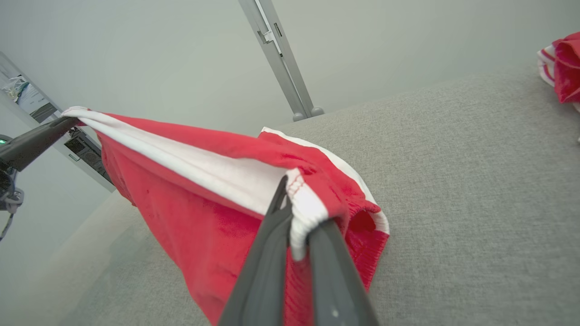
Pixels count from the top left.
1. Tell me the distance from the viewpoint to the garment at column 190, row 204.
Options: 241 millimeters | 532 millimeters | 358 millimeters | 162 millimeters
162 millimeters
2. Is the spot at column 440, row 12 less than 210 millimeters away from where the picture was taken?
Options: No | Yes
No
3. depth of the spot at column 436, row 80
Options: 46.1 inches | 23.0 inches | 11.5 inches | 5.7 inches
23.0 inches
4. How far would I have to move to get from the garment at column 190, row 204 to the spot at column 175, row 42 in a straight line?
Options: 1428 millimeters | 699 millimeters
699 millimeters
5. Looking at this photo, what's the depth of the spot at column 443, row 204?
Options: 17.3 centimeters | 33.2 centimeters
17.3 centimeters
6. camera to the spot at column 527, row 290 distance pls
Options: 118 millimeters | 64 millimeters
118 millimeters
